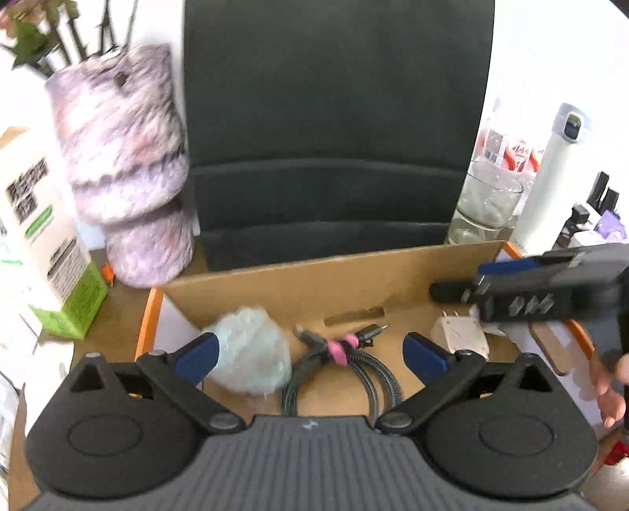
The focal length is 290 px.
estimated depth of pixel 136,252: 26.2 centimeters
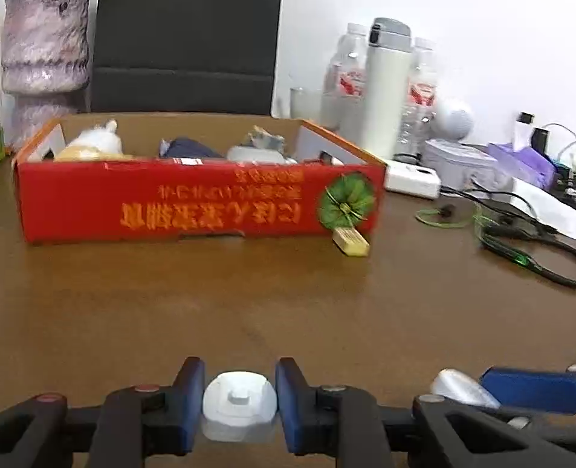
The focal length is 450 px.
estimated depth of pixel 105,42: 54.2 centimeters
